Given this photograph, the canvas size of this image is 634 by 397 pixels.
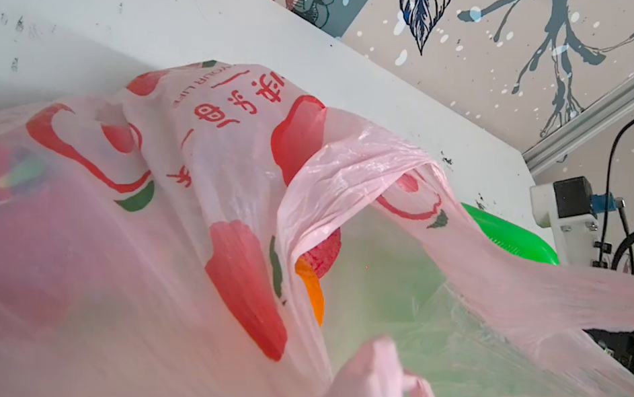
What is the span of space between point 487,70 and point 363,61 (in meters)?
0.257

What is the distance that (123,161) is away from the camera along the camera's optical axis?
0.221 m

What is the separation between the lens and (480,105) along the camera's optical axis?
0.839 metres

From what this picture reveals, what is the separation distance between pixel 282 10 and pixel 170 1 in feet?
0.572

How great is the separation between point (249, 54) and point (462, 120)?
469 millimetres

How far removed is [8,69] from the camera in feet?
1.060

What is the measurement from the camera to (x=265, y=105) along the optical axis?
0.809 ft

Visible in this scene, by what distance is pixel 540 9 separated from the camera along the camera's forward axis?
68.3 centimetres

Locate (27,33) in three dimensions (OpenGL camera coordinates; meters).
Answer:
(-0.204, 0.112, -0.345)

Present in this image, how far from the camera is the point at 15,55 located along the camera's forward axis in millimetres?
331

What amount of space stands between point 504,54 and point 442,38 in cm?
13.4

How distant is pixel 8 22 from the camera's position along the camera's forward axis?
33.9 centimetres

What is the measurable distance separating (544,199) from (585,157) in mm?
668

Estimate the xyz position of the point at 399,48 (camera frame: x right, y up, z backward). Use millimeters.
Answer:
(134, 227, -706)

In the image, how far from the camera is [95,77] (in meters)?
0.362

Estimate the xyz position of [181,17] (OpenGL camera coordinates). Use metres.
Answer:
(-0.132, 0.170, -0.460)

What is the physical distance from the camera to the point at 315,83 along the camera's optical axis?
0.557 metres

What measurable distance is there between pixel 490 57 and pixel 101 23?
610 millimetres
